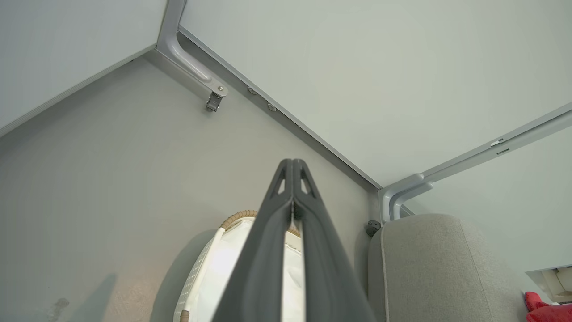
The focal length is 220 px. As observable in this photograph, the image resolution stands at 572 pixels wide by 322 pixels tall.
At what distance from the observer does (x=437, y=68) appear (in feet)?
1.820

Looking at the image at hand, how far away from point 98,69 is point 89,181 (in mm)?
215

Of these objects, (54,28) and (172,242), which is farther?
(172,242)

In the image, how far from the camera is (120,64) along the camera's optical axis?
0.459 meters

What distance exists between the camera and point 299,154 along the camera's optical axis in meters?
0.797

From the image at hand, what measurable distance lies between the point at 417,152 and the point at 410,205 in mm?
320

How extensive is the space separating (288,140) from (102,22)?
0.579 m

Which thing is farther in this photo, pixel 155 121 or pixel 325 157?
pixel 325 157

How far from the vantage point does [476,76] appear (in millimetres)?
546

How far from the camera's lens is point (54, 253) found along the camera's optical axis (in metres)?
0.321

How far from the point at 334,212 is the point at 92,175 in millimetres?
672

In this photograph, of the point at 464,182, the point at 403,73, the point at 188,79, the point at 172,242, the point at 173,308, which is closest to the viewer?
the point at 173,308

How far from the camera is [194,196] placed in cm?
50.0

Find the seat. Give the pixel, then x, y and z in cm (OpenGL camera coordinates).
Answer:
(424, 260), at (34.4, -26.5, -53.3)

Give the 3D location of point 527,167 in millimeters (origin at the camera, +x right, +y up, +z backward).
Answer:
(802, -47, -686)

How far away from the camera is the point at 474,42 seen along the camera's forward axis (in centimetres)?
49.5

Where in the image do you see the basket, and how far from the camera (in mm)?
[232,219], 366 mm

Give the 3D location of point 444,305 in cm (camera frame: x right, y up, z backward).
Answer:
(33.7, -32.4, -44.7)

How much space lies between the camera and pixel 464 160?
733 mm
